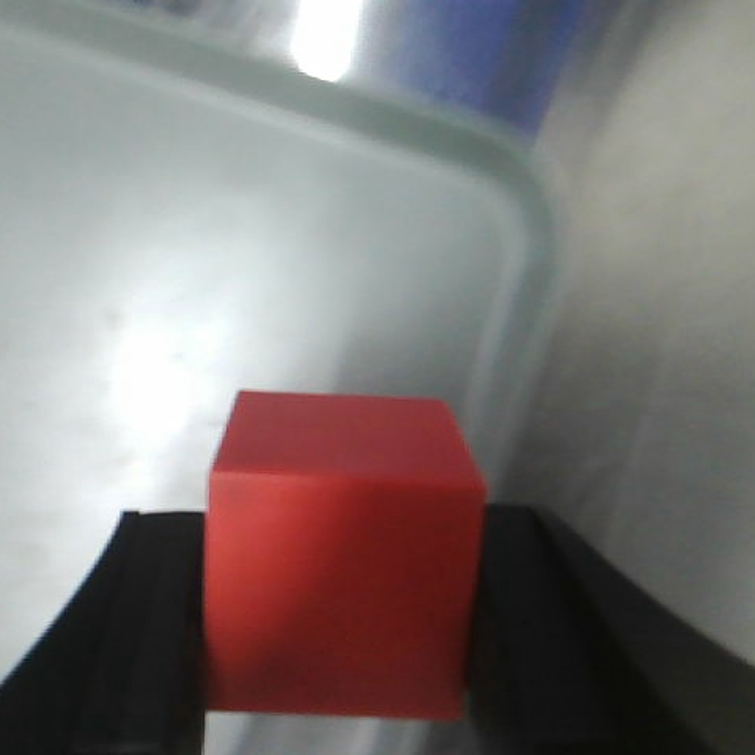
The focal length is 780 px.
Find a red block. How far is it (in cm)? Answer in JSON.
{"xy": [345, 510], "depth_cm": 9.0}
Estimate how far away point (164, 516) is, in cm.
10.8
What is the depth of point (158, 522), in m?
0.11
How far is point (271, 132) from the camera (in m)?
0.22
